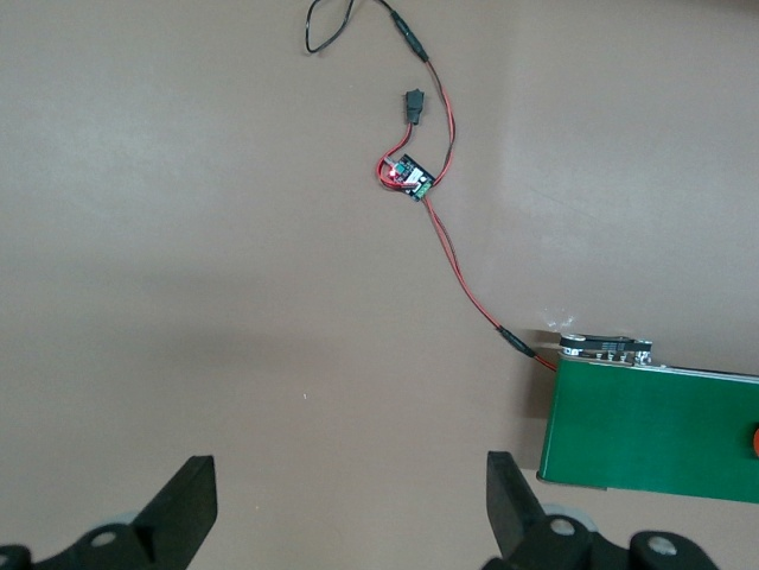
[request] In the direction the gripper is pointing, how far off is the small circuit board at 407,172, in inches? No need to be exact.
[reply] 16 inches
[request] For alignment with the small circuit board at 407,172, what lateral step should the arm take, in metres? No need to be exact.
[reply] 0.04 metres right
